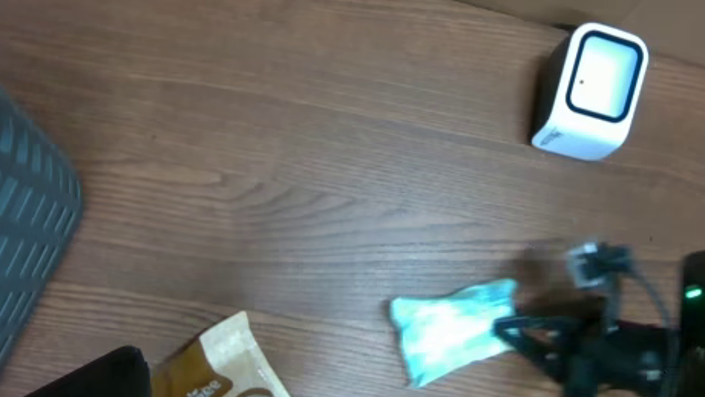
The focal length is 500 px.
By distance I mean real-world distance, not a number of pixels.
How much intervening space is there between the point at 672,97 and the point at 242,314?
56.2 cm

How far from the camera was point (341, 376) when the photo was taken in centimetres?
47.5

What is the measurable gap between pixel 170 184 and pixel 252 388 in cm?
20.5

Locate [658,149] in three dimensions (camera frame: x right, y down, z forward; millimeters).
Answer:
(369, -59, 562)

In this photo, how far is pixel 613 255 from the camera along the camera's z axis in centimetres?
40.1

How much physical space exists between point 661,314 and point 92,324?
576mm

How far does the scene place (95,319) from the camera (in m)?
0.47

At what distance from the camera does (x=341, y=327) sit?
1.589ft

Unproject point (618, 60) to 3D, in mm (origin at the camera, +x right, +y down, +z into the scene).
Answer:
(274, -142, 484)

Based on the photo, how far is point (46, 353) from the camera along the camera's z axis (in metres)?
0.46

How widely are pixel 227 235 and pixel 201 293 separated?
5.9 cm

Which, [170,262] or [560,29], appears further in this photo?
[560,29]

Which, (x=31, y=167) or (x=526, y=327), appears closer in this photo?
(x=31, y=167)

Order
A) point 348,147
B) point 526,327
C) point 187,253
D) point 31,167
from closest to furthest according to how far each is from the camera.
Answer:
point 31,167, point 526,327, point 187,253, point 348,147

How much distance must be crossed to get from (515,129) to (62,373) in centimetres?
49.9

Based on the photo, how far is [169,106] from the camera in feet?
1.68

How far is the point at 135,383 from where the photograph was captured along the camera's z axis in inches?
3.80

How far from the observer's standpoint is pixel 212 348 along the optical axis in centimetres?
44.8

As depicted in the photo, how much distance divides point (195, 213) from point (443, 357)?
0.910 ft

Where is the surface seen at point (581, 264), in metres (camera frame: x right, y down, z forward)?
(0.198, 0.057, 0.409)

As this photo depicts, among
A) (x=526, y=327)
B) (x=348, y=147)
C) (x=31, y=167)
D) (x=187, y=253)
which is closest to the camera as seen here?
(x=31, y=167)

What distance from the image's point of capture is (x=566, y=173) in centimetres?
54.3

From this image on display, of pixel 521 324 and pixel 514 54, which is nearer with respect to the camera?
pixel 521 324
